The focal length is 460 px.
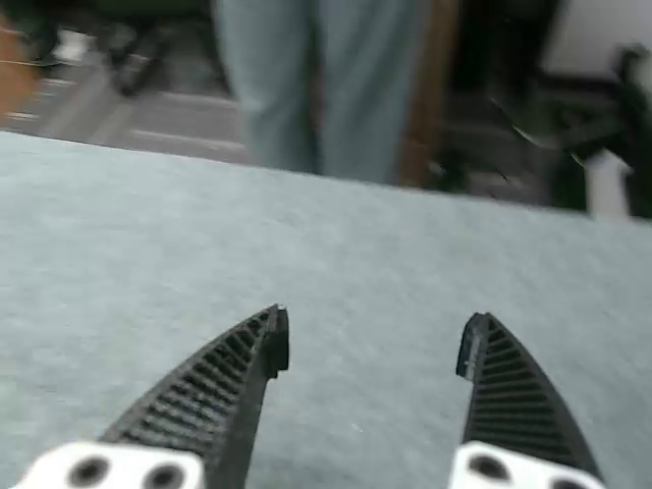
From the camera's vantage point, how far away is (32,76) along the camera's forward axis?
168.7cm

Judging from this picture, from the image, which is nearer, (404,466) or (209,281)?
(404,466)

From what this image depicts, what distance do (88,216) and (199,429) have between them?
18.18 inches

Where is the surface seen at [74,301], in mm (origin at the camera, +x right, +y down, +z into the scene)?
(-233, 58, 440)

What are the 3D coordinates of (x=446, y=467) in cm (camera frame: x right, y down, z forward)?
(9.0, 16.2, 33.2)

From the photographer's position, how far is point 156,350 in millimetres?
403

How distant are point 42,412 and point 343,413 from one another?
25.0 cm

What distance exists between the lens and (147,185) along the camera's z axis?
0.509 meters

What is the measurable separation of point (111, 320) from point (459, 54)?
129.8cm

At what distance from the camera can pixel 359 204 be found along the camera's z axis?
465 mm

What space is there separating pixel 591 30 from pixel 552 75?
0.169m

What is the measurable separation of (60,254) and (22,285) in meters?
0.045

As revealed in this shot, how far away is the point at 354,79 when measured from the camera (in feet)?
2.577

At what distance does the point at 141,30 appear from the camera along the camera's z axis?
167.6cm

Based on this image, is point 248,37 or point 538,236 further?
point 248,37

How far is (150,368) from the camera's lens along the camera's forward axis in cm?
39.5

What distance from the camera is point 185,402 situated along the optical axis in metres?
0.101

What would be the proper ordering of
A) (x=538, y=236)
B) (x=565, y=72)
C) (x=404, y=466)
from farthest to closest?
(x=565, y=72)
(x=538, y=236)
(x=404, y=466)

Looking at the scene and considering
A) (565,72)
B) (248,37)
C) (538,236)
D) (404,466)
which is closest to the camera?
(404,466)

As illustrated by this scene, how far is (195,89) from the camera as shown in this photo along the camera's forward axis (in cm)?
162.4

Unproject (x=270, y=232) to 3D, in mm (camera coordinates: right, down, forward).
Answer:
(-50, -7, 458)

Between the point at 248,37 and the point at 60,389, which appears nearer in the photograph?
the point at 60,389

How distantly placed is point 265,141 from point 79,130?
3.238ft
